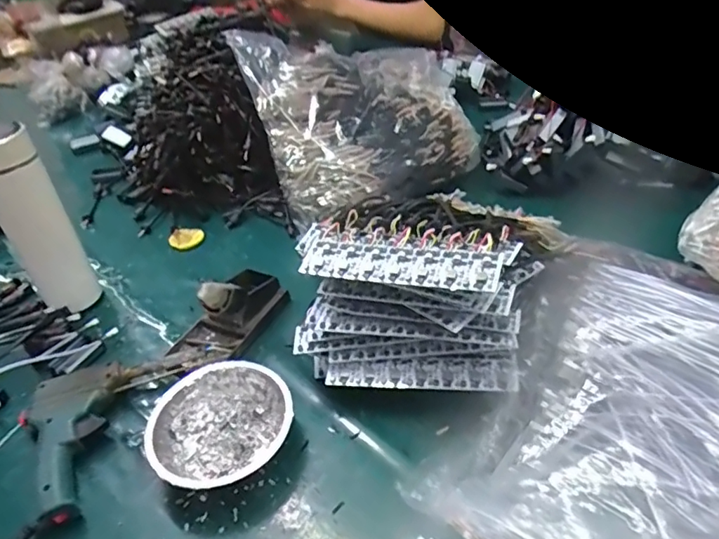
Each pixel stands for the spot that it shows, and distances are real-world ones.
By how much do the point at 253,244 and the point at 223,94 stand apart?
8.82 inches

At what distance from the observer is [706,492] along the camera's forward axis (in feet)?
1.30

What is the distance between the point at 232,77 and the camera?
0.76 meters

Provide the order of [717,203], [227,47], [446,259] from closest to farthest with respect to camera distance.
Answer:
[446,259] < [717,203] < [227,47]

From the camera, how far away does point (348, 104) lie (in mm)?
732

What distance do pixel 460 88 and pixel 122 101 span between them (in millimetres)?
663

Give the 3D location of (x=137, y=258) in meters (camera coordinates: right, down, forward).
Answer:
(-0.306, -0.015, 0.735)

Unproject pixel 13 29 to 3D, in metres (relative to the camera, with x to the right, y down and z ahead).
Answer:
(-0.826, -0.574, 1.273)

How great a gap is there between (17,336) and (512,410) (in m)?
0.53

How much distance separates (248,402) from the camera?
1.725 ft

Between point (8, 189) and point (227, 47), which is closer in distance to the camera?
point (8, 189)

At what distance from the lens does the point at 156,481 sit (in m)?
0.47

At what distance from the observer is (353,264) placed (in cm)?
47.2

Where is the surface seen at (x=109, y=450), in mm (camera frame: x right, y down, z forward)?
(-237, 172, 506)

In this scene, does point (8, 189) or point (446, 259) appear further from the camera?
point (8, 189)

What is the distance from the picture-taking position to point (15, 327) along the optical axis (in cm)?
62.1

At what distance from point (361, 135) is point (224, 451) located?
1.440 ft

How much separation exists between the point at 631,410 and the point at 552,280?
0.474 ft

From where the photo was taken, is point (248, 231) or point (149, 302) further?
point (248, 231)

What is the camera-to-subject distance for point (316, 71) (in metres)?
0.75

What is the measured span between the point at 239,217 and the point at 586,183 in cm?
50.8

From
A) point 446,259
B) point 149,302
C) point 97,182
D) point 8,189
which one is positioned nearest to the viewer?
point 446,259

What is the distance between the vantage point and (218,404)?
0.52 meters
